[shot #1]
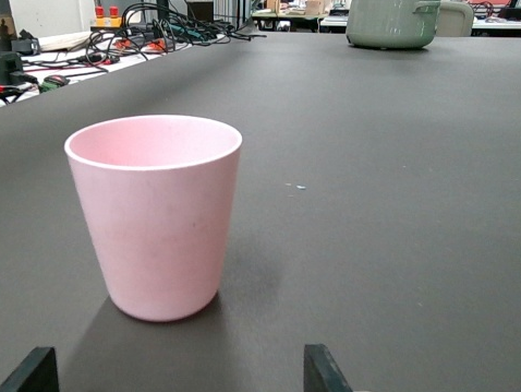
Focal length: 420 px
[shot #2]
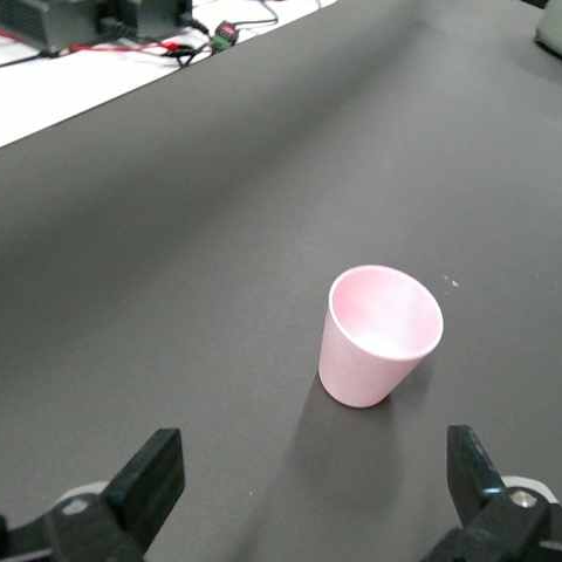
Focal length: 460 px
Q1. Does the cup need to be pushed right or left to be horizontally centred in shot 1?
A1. Right

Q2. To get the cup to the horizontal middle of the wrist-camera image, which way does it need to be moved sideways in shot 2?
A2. Left

